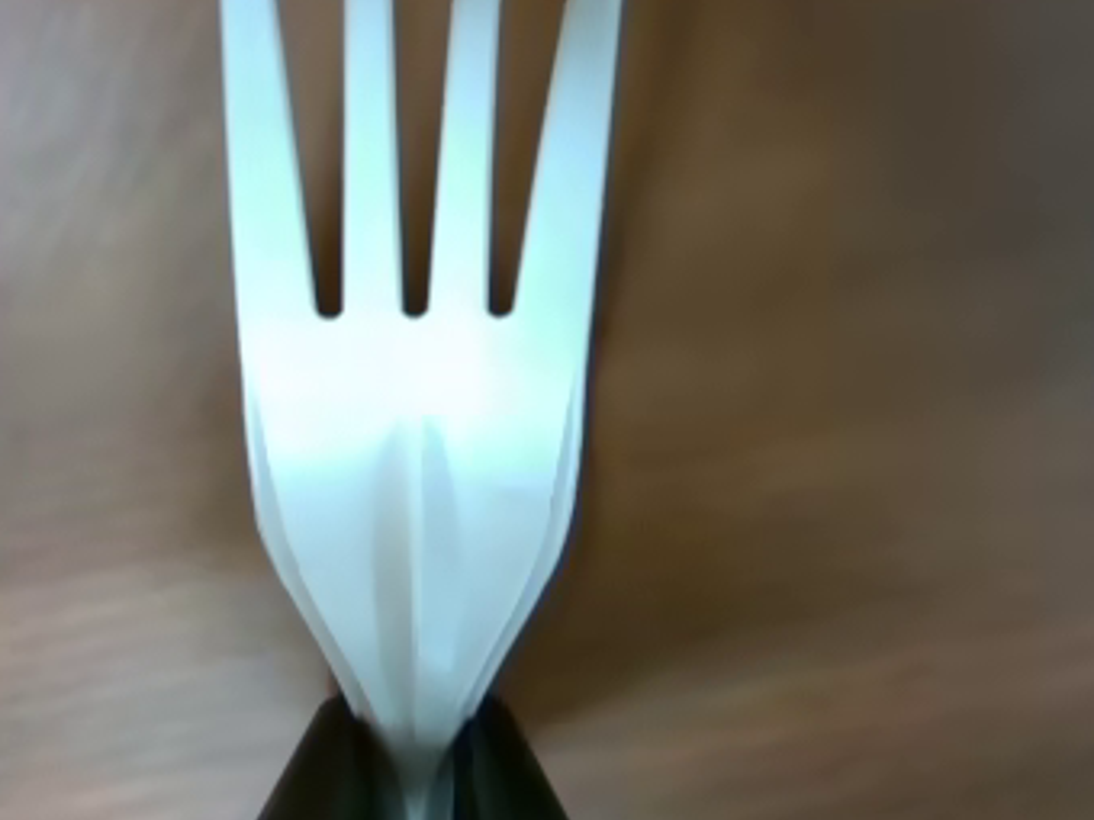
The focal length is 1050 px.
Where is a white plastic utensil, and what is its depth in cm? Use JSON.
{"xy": [410, 410], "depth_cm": 8.8}
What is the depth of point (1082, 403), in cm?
8.7
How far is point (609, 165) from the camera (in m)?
0.081
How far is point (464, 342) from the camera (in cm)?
8.6
